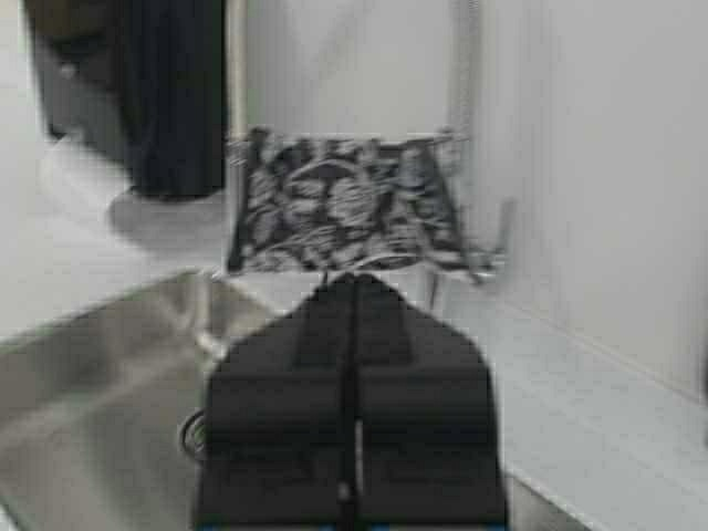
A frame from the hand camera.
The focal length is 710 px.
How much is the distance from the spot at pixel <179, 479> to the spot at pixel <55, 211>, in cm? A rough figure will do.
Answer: approx 45 cm
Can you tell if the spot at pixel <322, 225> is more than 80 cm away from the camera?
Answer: No
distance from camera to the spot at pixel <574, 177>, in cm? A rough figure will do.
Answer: The camera is 65 cm from the spot at pixel <574, 177>.
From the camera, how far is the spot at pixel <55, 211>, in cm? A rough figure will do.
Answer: Estimated at 103 cm.
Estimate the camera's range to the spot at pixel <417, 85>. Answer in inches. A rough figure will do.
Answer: Roughly 29 in.
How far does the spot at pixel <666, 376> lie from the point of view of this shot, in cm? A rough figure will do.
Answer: Roughly 66 cm.
